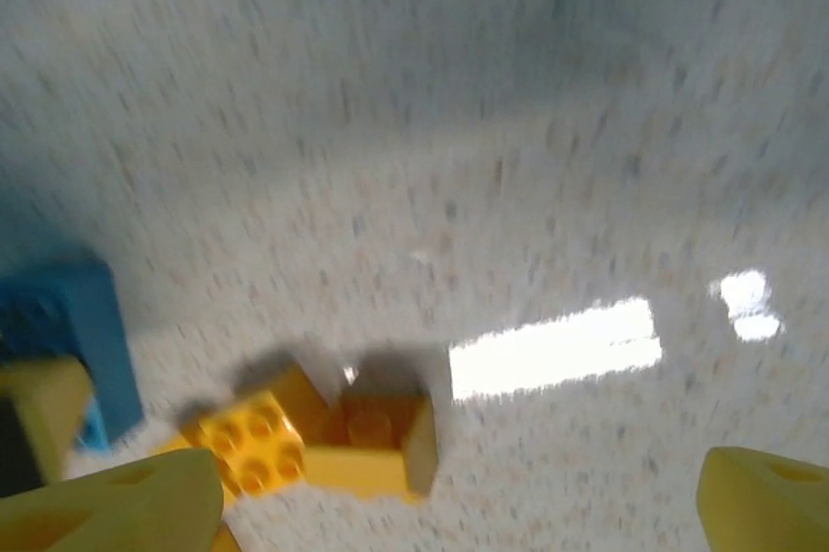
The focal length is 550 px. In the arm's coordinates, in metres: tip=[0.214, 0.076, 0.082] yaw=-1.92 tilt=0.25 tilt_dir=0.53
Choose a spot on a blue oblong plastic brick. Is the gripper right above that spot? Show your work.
Blue oblong plastic brick: pixel (60, 309)
Where the gripper would land: (504, 315)
Error right in the image ≈ -0.139 m
Error up in the image ≈ 0.001 m
Image right, in the arm's axes = (cos(yaw), sin(yaw)) = (cos(-1.92), sin(-1.92)) = (-0.342, -0.940)
Image up, in the arm's axes = (-sin(yaw), cos(yaw)) = (0.940, -0.342)
Move = error right * image right + error up * image up = -0.139 * (-0.342, -0.940) + 0.001 * (0.940, -0.342) = (0.048, 0.130) m
Goal = tip + move = (0.214, 0.076) + (0.048, 0.130) = (0.262, 0.206) m
Length of the move = sqrt(0.048^2 + 0.130^2) = 0.139 m
Lined up (within 0.02 m)? 0.139 >= 0.02, so no
